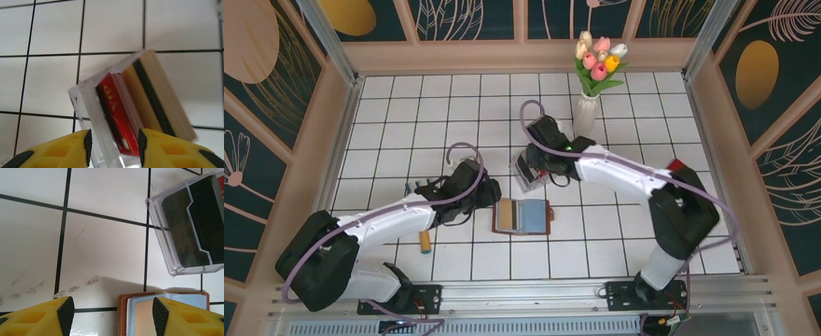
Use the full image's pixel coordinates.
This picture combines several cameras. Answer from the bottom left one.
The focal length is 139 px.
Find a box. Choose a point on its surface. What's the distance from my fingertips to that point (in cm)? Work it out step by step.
Where the fingertips would meet: pixel (113, 303), depth ≈ 9.4 cm
Box: pixel (167, 255), depth ≈ 18.3 cm
Ahead = object depth - fingertip depth = 18.3 - 9.4 = 8.9 cm
Right of the fingertips ≈ 7.4 cm
Down from the fingertips ≈ -3.0 cm
Distance = √(ahead² + right² + down²) = √(8.9² + 7.4² + (-3.0)²) = 12.0 cm
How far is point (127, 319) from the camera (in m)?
0.135
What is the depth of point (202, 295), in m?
0.193
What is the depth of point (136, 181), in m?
0.173
